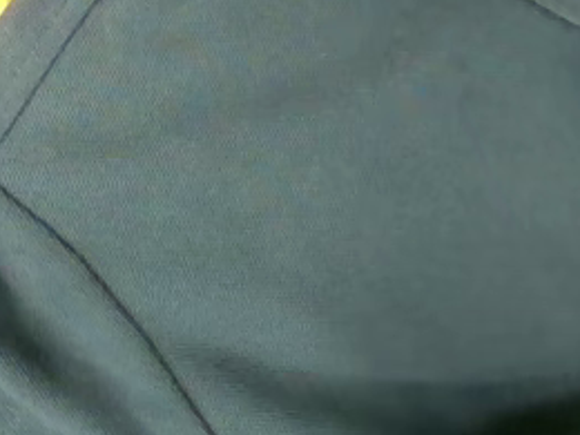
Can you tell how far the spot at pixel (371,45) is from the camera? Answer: Approximately 19.4 cm.
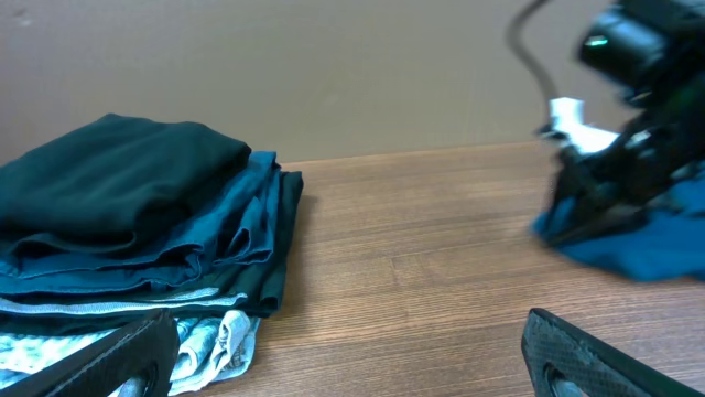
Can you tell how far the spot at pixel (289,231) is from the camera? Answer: Approximately 39.0 cm.
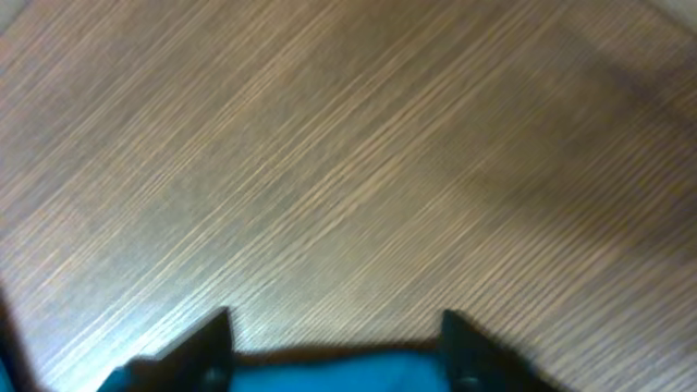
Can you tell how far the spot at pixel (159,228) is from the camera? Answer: Approximately 21.8 cm.
